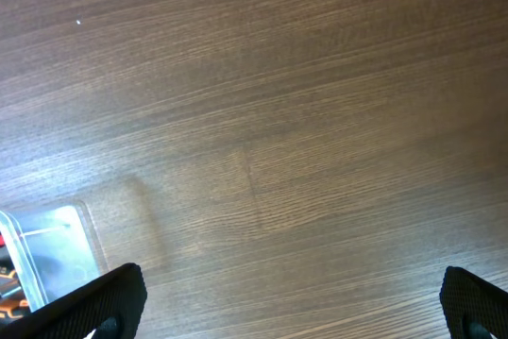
1. What's the fingertip-to-target distance if the target is the container located at (51, 248)? Measure in cm.
37.0
